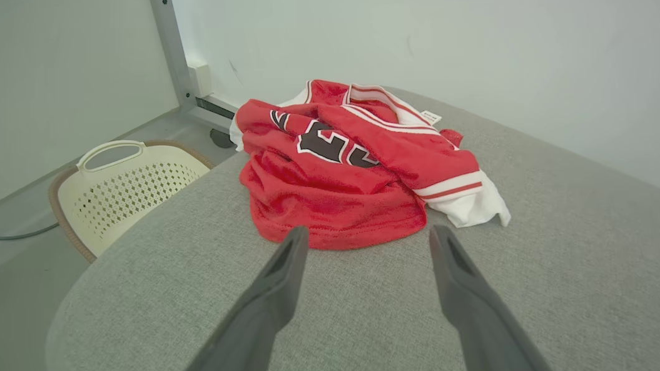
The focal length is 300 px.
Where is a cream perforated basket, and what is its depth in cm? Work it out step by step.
Pixel: (104, 196)
Opposite edges: (62, 228), (173, 141)
Size in the image = √((173 - 62)² + (228 - 141)²) = 141 px
True size ≈ 24.1 cm
Depth = focal length · true size / size in the image = 300 · 24.1 / 141 = 51.3 cm
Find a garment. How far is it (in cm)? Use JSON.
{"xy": [340, 196], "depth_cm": 21.7}
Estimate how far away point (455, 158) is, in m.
0.248
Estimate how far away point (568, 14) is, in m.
0.432
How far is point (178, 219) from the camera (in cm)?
25.1
